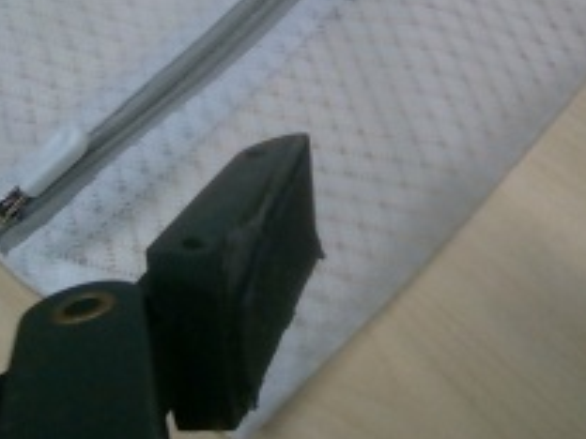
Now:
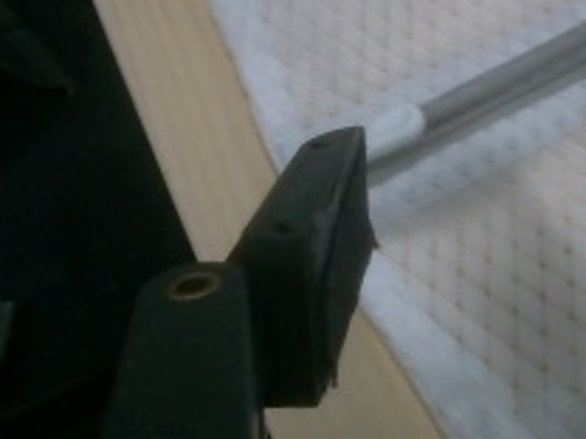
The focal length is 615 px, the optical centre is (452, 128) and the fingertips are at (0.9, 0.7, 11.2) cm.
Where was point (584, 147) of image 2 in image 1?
[255, 113]
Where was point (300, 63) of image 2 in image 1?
out of view
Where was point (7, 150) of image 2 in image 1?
out of view
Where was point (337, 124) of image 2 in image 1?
[19, 171]
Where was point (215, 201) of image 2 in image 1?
out of view
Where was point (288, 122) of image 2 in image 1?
out of view
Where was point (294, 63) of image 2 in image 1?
out of view
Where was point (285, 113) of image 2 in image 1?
out of view
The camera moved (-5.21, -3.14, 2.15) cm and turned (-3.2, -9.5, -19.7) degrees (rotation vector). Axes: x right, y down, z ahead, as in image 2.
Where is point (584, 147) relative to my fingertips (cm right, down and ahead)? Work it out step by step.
Same point in image 1: (255, 113)
Lens distortion: small
Corrected for the turn = (255, 113) rotated by (3.2, 9.5, 19.7) degrees = (382, 34)
Disparity in x = 382 - 584 = -202 px
Pixels from centre = 382 - 452 = -70 px
Depth = (focal length × move right - pixels from centre × move ahead) / disparity = (615 × (-5.21) - (-70) × 2.15) / (-202) = (-3204.15 - (-150.5)) / (-202) = -3053.65 / (-202) = 15.1 cm
Right of the camera = (x - centre x) × depth / focal length = (584 - 452) × 15.1 / 615 = 3.2 cm
Down from the camera = (y - centre y) × depth / focal length = (147 - 128) × 15.1 / 615 = 0.5 cm
Offset = (right, down, depth) - fingertips = (3.2, 0.5, 15.1) - (0.9, 0.7, 11.2) = (2.3, -0.2, 3.9) cm
If I closed now, would that point be between the fingertips? no
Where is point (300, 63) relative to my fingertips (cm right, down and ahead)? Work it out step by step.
Same point in image 1: out of view, so can't triangulate
Depth by eye ≈ 15.9 cm
Right of the camera = (x - centre x) × depth / focal length = (300 - 452) × 15.9 / 615 = -3.9 cm
Down from the camera = (y - centre y) × depth / focal length = (63 - 128) × 15.9 / 615 = -1.7 cm
Offset = (right, down, depth) - fingertips = (-3.9, -1.7, 15.9) - (0.9, 0.7, 11.2) = (-4.8, -2.4, 4.7) cm
If I closed now, would that point be between the fingertips? no
